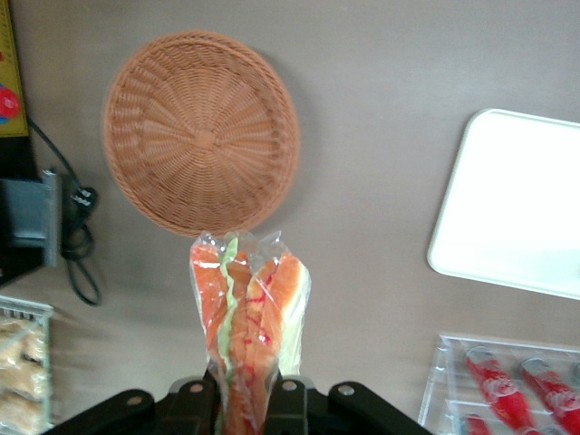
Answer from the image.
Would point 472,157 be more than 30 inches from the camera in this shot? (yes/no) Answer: no
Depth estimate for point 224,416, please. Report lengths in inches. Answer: I'd estimate 4.7 inches.
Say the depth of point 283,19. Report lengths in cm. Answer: Maybe 50.3 centimetres.
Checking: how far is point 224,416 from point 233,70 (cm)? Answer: My estimate is 49.1 centimetres.
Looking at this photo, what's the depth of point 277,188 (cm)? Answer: Close to 52.3 centimetres.
